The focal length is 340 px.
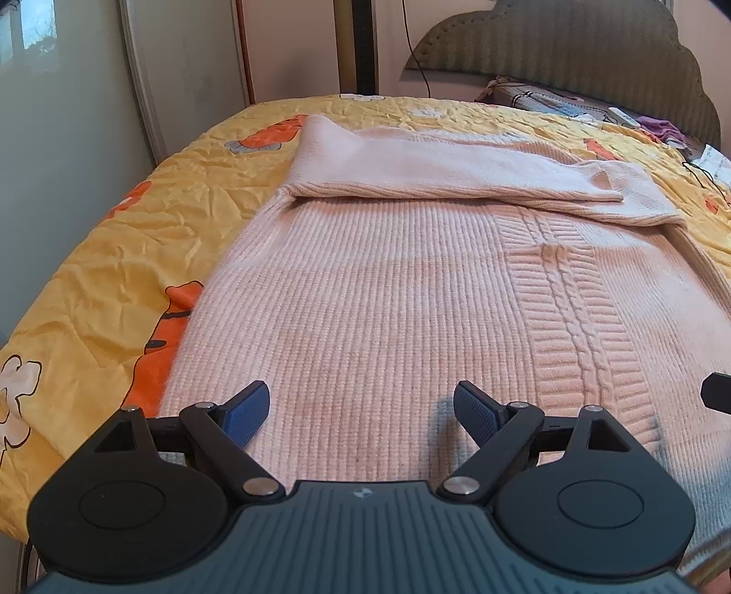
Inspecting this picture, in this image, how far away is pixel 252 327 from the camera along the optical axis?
0.612 ft

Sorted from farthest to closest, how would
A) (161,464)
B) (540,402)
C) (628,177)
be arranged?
(628,177)
(540,402)
(161,464)

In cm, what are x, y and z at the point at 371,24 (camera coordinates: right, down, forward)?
(3.3, -85.0, 78.6)

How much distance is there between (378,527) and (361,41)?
1143 millimetres

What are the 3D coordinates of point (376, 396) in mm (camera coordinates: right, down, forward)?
(8, 45, 161)

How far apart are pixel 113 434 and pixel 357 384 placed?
0.116 m

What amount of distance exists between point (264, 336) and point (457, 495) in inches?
5.85

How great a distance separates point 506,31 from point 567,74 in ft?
1.179

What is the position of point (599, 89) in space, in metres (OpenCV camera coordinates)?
(1.169, -1.050, 1.119)

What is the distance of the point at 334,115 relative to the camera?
56.6 centimetres

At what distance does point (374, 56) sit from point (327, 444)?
1.109m

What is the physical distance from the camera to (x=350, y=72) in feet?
2.970

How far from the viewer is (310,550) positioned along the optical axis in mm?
44

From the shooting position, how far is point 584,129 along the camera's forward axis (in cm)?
60.0

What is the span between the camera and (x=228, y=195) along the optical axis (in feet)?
1.111

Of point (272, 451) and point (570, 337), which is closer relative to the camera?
point (272, 451)

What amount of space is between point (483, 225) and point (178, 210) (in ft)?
1.000

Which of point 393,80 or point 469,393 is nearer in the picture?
point 469,393

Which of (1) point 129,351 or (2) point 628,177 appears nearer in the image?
(1) point 129,351

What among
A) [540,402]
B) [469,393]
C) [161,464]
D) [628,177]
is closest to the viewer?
[161,464]

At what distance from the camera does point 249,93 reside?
52.25 inches

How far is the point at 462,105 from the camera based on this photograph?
2.122 feet

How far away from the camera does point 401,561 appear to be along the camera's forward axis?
1.63 inches
